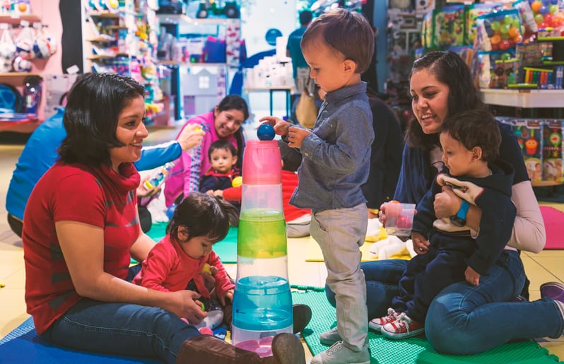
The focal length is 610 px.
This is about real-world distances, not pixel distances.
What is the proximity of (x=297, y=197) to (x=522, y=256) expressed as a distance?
1.96 m

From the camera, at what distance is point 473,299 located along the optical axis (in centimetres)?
210

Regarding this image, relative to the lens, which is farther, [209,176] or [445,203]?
[209,176]

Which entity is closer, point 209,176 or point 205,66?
point 209,176

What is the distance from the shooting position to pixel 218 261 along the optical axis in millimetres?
2543

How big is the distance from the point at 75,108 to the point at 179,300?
2.40 ft

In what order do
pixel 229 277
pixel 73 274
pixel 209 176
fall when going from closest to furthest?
pixel 73 274 → pixel 229 277 → pixel 209 176

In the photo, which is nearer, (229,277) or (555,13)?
(229,277)

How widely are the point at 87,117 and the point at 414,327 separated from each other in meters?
1.38

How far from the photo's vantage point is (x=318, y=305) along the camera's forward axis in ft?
8.61

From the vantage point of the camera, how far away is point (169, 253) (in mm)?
2260

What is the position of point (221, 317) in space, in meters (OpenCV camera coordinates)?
(-0.24, 0.53, 2.40)

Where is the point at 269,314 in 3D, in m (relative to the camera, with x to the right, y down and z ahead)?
(-0.04, 0.46, 2.13)

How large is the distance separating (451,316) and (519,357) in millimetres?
273

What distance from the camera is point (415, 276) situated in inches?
92.0

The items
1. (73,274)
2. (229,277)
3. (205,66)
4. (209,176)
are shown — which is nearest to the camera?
(73,274)

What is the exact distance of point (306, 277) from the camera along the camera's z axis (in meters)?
3.06

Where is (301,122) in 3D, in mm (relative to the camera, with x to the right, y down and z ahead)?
(188, -575, 5922)

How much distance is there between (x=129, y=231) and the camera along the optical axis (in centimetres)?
213

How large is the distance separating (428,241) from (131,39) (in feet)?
23.7

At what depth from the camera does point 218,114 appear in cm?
441

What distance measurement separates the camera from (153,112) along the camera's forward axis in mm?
9992

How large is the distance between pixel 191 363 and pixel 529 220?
1.26 meters
